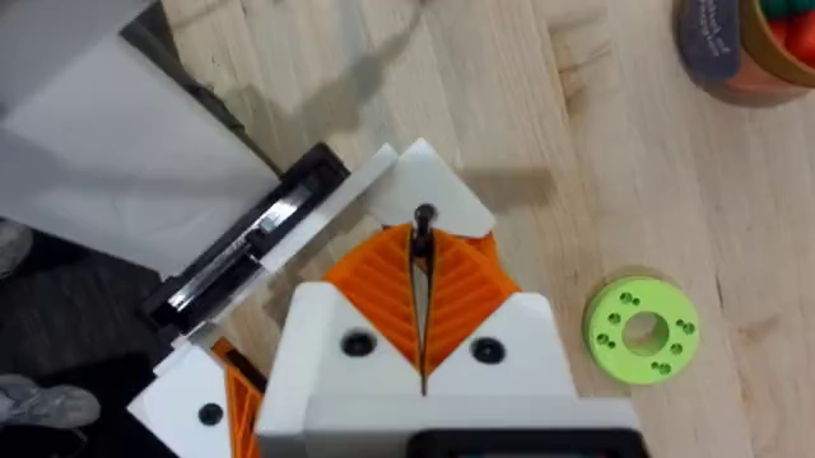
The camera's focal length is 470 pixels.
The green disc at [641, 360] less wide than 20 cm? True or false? true
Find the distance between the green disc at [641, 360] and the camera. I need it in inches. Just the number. 15.0
